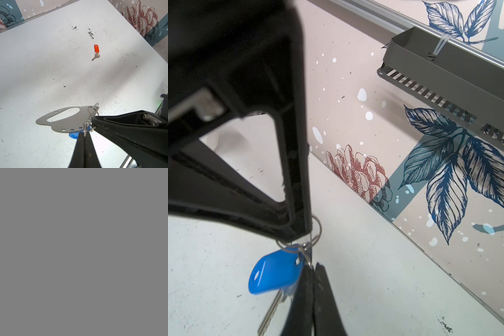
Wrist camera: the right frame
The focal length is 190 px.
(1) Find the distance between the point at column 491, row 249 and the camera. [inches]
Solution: Roughly 21.1 in
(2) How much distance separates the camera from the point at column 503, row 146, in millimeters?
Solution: Roughly 337 mm
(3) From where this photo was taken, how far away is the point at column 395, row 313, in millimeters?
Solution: Roughly 405 mm
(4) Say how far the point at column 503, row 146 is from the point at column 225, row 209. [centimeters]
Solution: Roughly 41.1 cm
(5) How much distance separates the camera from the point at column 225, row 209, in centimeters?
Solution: Roughly 6.2 cm
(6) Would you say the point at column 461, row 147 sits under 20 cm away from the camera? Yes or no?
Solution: No
